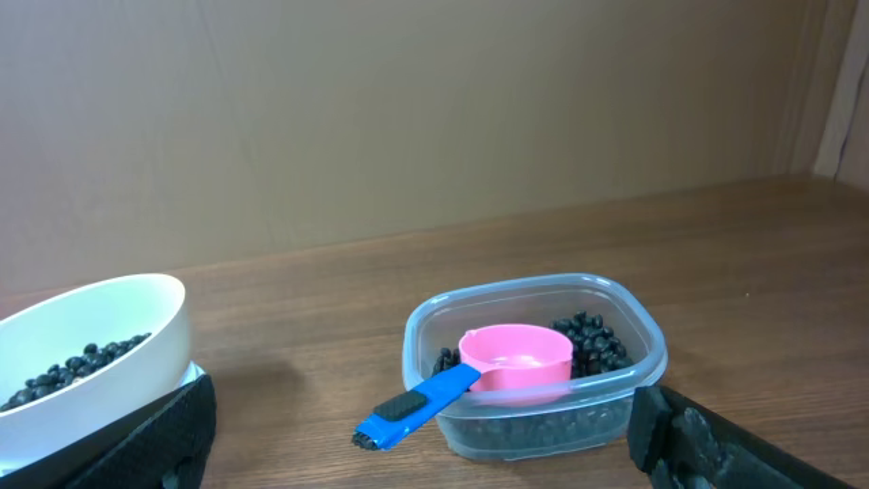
Is the pink scoop at [520, 353] located at the right of the gripper, in this picture? (Y/N)
Y

Is the bowl at [122, 307] located at the right of the gripper, in this picture? (Y/N)
N

How far ahead along the tool axis is the bowl at [122, 307] from the TCP? Reply in plain English.
I'd say 259mm.

